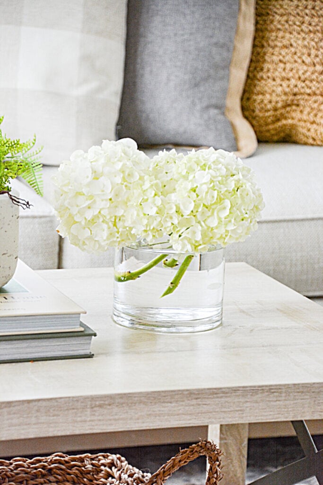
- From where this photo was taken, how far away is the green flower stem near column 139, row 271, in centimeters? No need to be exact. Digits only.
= 146
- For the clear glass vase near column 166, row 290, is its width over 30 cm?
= No.
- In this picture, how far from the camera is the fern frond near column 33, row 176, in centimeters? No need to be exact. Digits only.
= 142
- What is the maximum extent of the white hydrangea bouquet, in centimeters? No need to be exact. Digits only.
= 28
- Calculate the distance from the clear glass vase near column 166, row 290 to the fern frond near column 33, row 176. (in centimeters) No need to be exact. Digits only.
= 24
